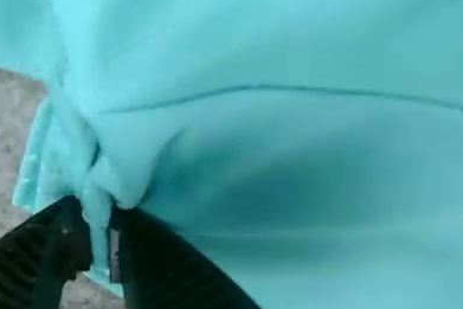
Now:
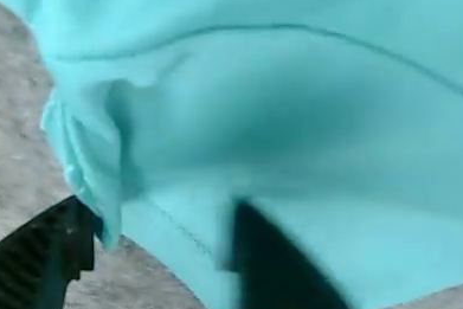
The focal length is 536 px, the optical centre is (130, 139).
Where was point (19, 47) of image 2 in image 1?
out of view
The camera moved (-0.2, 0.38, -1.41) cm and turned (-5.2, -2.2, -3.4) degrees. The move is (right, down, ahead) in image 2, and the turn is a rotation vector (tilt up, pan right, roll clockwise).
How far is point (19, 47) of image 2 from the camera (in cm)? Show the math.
In image 1: out of view, so can't triangulate
Depth by eye ≈ 12.6 cm
